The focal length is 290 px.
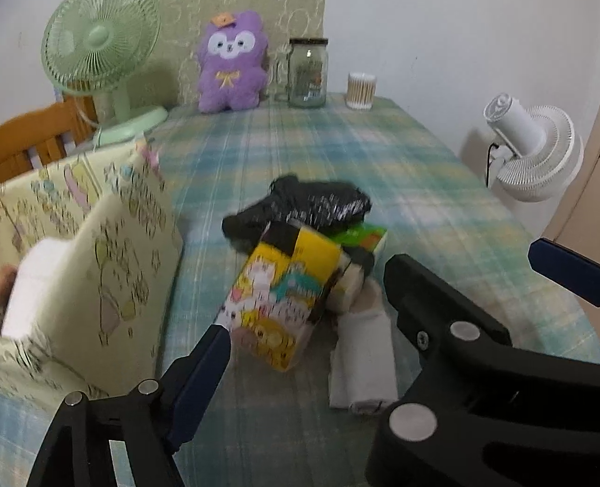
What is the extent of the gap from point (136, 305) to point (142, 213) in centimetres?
5.3

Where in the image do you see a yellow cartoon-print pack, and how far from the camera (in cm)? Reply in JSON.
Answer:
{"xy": [273, 304], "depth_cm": 14.4}

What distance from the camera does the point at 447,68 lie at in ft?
1.805

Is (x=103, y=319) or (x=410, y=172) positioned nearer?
(x=103, y=319)

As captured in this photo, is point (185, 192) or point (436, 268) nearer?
point (436, 268)

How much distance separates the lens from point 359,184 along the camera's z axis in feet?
0.974

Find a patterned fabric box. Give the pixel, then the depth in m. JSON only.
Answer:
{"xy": [86, 247], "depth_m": 0.095}

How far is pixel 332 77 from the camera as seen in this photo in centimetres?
56.6

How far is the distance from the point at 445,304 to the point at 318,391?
0.105m

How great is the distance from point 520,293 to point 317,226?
180mm

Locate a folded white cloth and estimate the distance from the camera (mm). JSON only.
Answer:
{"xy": [362, 357], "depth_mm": 145}

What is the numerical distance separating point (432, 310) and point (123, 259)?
13.7 centimetres

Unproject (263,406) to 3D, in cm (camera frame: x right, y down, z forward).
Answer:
(-2.1, 8.8, 13.8)

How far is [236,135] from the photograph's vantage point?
1.323ft

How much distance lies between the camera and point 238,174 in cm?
31.3

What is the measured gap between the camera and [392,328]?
17.3cm

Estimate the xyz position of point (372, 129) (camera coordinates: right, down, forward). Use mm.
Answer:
(114, -184, 427)

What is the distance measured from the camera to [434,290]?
7.3cm

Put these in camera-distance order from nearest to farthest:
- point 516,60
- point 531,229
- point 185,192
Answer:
point 185,192 < point 516,60 < point 531,229

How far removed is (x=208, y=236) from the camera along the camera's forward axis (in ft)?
0.781
